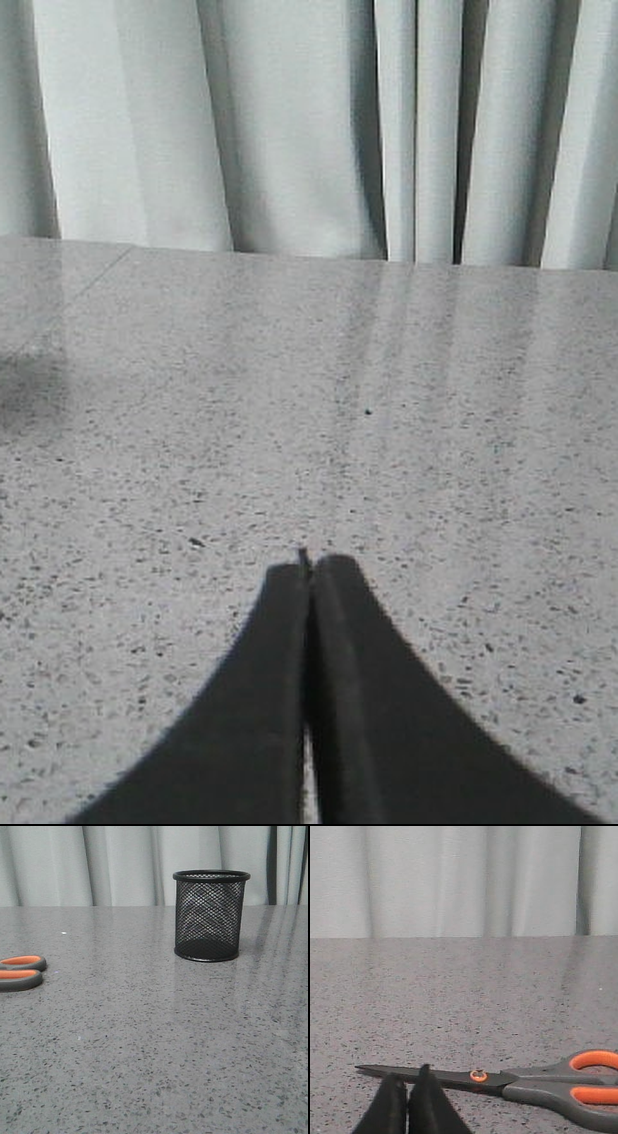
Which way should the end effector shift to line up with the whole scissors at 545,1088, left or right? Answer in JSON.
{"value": "right"}
